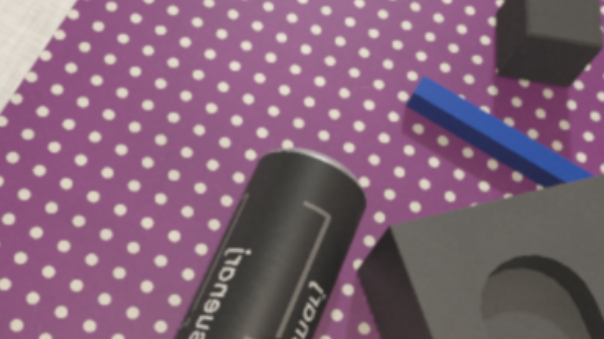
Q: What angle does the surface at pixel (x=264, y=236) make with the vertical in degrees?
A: 68°.
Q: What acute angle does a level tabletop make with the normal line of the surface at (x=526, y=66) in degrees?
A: 0°.
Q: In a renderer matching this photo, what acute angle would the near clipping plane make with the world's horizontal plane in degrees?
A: 29°.
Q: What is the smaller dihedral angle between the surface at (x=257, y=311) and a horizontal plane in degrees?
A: 0°.
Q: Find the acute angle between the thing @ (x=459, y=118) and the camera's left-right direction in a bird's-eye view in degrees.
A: 29°.
